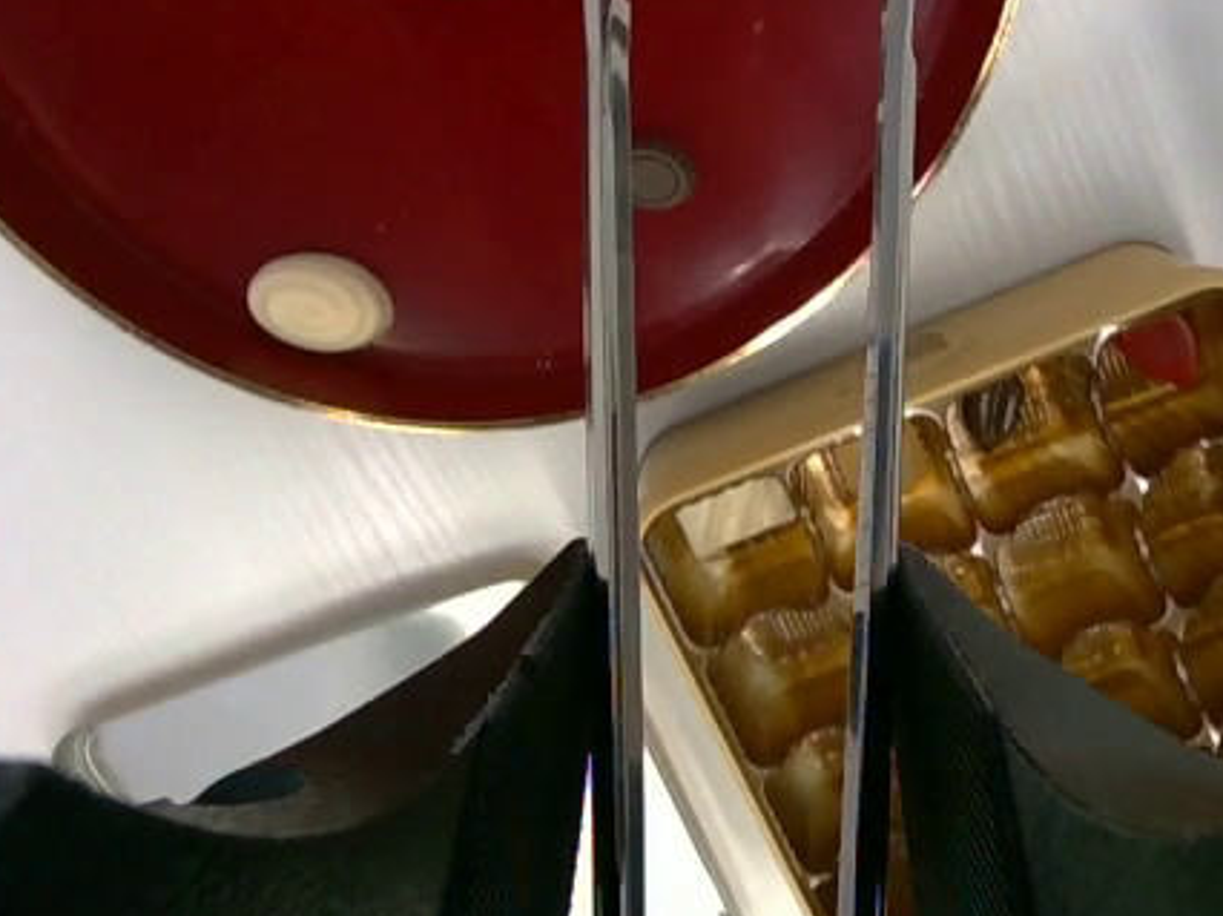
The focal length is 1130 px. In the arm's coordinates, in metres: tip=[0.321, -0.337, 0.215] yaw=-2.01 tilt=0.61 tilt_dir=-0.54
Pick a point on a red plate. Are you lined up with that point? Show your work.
Red plate: pixel (179, 38)
Where the gripper would land if it went straight down: (703, 323)
Offset right in the picture: about -0.140 m
Offset up in the picture: about 0.079 m
Picture right, in the arm's axes = (cos(yaw), sin(yaw)) = (cos(-2.01), sin(-2.01)) = (-0.425, -0.905)
Picture up, in the arm's axes = (-sin(yaw), cos(yaw)) = (0.905, -0.425)
Move = offset right * picture right + offset up * picture up = -0.140 * (-0.425, -0.905) + 0.079 * (0.905, -0.425) = (0.131, 0.093) m
Goal = tip + move = (0.321, -0.337) + (0.131, 0.093) = (0.452, -0.244) m
Length of the move = sqrt(0.131^2 + 0.093^2) = 0.161 m
Lined up (within 0.02 m)? 0.161 >= 0.02, so no
